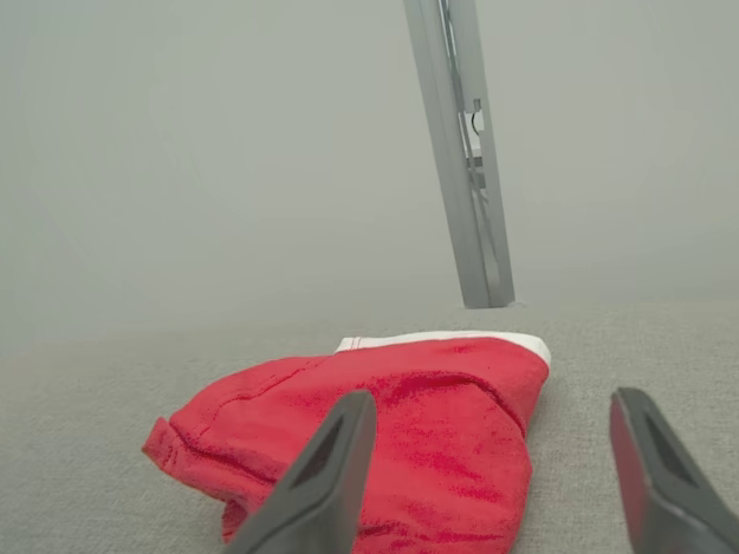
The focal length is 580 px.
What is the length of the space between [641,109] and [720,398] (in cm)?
45.0

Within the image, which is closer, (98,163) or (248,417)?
(248,417)

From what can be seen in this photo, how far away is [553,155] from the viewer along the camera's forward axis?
69.5cm

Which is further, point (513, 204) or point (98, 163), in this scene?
point (98, 163)

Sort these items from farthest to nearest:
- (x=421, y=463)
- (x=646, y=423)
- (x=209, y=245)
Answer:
(x=209, y=245), (x=421, y=463), (x=646, y=423)

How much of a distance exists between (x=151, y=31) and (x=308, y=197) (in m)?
0.272

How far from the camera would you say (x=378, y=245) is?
0.822 m

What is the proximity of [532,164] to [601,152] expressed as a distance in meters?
0.083

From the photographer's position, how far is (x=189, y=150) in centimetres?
87.3

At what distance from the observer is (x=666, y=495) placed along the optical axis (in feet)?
0.236

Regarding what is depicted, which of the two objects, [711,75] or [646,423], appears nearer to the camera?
[646,423]

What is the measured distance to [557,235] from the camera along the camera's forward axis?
725 millimetres

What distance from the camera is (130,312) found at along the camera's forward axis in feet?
3.328

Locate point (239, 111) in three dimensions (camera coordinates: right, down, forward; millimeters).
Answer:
(-161, -209, 826)

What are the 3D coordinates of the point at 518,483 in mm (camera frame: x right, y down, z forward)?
(63, 89, 235)

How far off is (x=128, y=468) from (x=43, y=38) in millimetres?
721

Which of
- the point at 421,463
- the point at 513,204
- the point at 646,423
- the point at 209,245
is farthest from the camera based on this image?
the point at 209,245

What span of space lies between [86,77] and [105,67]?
0.113 ft

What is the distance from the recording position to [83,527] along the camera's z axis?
0.324 m

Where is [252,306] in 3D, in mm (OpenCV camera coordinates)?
(-173, 48, 931)

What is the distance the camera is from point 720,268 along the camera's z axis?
64.9cm

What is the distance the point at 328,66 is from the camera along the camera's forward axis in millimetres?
763

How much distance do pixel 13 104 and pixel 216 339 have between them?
1.894 ft
